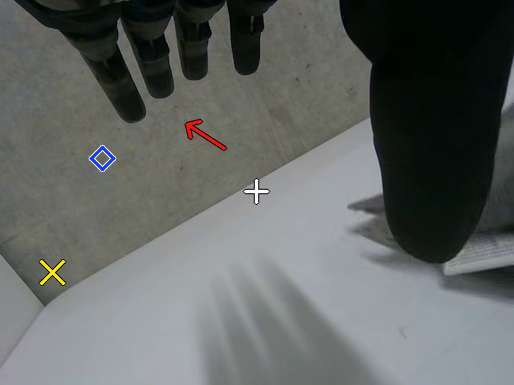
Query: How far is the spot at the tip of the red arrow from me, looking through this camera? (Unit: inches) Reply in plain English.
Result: The spot at the tip of the red arrow sits about 24.7 inches away.
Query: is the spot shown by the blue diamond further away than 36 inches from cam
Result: Nope.
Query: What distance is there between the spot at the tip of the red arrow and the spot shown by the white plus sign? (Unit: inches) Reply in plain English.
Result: About 7.6 inches.
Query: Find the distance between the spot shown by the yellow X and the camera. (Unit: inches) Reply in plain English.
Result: About 23.7 inches.
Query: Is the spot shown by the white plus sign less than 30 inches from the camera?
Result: Yep.
